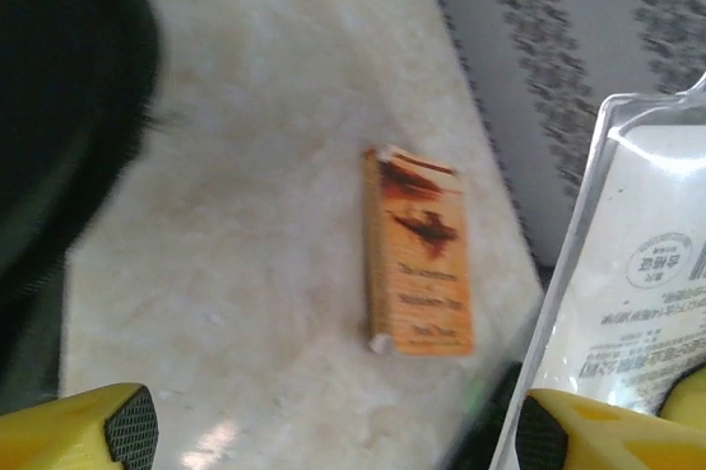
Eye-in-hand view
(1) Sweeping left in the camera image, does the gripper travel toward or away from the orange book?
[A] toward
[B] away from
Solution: [B] away from
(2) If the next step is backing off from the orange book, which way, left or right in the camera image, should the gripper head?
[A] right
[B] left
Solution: [B] left
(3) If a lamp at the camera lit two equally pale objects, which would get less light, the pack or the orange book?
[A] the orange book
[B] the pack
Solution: [A] the orange book
